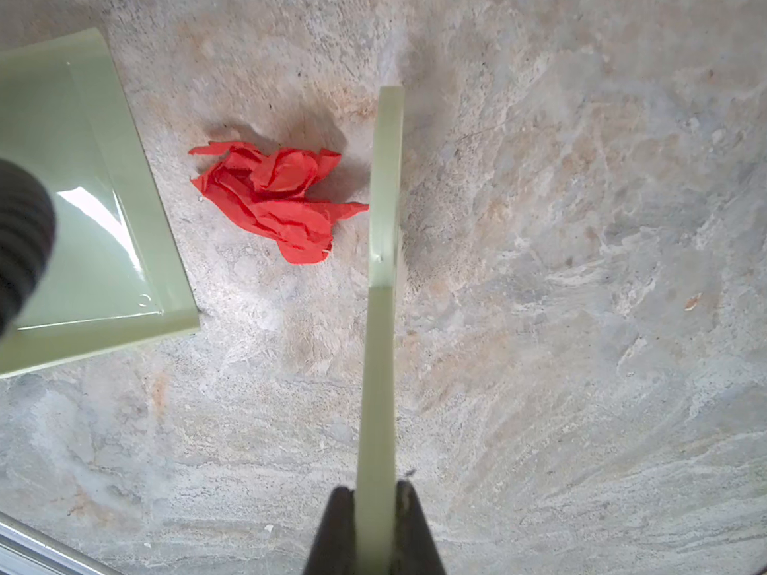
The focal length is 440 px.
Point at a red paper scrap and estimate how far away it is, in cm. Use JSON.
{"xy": [253, 185], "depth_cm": 19.4}
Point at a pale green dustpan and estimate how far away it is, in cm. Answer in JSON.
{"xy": [33, 105], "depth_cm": 18.7}
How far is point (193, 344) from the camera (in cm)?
24.3
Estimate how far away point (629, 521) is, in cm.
34.8
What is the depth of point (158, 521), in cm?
29.6
